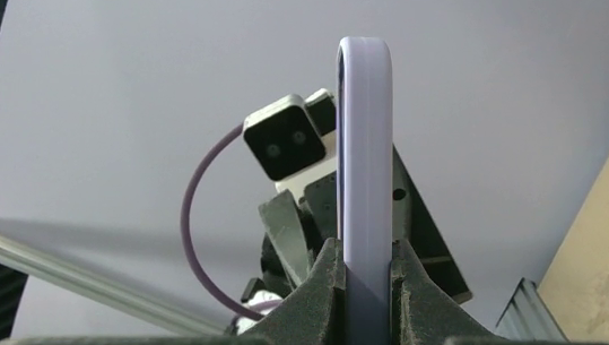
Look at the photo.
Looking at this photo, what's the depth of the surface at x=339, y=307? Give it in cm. 9.0 centimeters
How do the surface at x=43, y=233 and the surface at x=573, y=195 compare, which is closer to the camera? the surface at x=573, y=195
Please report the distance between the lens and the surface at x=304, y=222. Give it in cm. 27.5 centimeters
